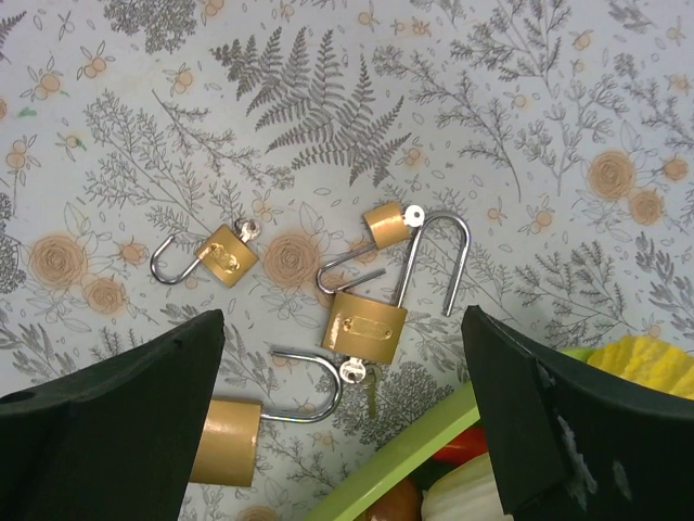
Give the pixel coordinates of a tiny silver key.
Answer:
[354,370]

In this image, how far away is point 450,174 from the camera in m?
0.330

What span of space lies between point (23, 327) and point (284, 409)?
0.205 metres

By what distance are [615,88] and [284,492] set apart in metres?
0.417

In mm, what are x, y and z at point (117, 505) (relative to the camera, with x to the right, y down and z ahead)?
(-45, 47, 82)

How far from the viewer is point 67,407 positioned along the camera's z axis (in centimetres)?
6.9

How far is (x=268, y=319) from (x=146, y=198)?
5.01 inches

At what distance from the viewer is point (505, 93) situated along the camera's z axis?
0.328m

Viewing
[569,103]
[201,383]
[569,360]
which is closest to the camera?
[569,360]

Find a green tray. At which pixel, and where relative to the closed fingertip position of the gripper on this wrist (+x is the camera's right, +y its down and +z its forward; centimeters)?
[411, 461], offset (4.1, 10.2, 11.3)

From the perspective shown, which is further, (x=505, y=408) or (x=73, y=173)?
(x=73, y=173)

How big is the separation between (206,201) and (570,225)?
0.286 meters

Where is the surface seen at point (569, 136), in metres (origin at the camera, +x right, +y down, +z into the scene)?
(0.176, -0.102, 0.335)

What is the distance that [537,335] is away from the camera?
0.347 meters

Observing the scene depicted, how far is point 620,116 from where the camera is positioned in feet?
1.106

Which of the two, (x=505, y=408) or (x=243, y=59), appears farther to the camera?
(x=243, y=59)

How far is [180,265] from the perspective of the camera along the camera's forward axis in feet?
1.048

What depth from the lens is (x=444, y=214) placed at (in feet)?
1.077

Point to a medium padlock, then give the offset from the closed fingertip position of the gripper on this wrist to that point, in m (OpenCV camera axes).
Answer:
(367, 322), offset (0.016, 0.024, 0.168)

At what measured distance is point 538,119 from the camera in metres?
0.332
